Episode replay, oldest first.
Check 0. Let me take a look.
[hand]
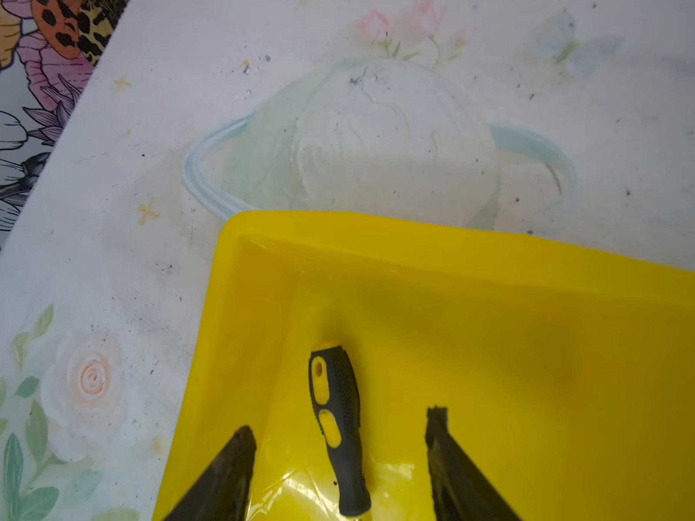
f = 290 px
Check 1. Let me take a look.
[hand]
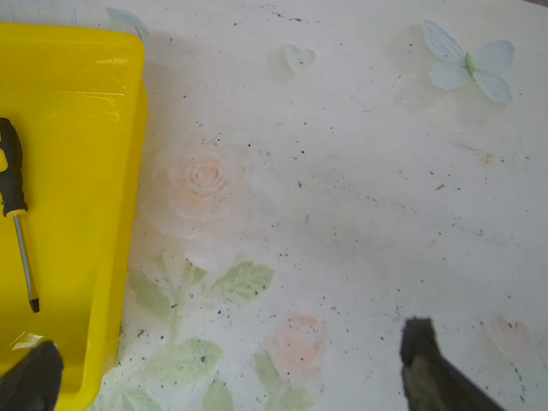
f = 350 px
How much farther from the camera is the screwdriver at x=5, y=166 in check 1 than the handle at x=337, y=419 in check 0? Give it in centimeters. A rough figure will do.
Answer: 13 cm
